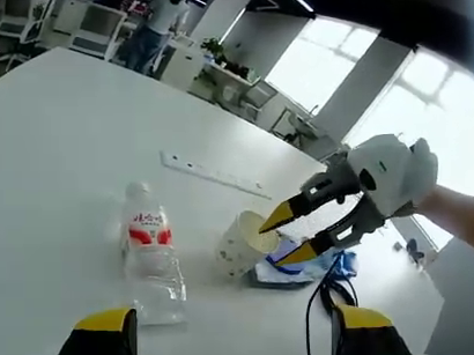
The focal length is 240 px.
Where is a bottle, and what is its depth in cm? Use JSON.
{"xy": [154, 278], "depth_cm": 21.0}
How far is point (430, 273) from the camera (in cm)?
162.0
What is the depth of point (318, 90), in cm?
329.6
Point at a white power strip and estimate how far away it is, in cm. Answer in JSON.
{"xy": [172, 160], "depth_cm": 46.9}
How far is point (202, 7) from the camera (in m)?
4.36
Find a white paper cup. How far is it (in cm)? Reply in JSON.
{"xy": [242, 246], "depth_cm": 28.2}
